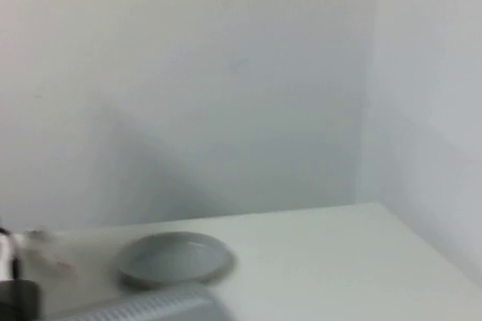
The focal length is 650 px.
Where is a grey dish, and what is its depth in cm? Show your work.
Location: (161, 260)
Opposite edges: (116, 264), (231, 253)
Size in the image = sqrt((231 - 116)**2 + (264 - 253)**2) = 116 px
Actual size ~ 16.8 cm
Depth = focal length * actual size / size in the image = 650 * 16.8 / 116 = 94.1 cm
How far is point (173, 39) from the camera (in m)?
1.088
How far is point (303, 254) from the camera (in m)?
0.949
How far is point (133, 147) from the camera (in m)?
1.170
